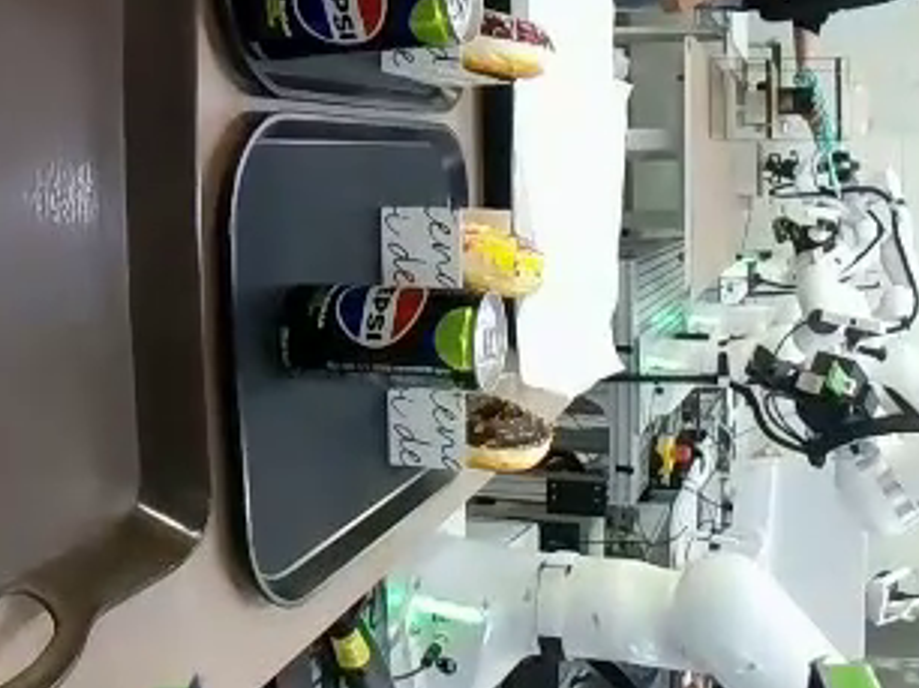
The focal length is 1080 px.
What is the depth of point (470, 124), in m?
0.841
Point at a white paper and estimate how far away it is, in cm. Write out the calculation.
Location: (424, 419)
Opposite edges: (388, 429), (464, 429)
Size in the image = 464 − 388 = 76 px
True size ≈ 5.2 cm
Distance from the camera = focal length × true size ÷ size in the image = 1080 × 5.2 ÷ 76 = 73.9 cm
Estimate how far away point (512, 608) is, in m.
1.220
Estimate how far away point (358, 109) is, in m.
0.643
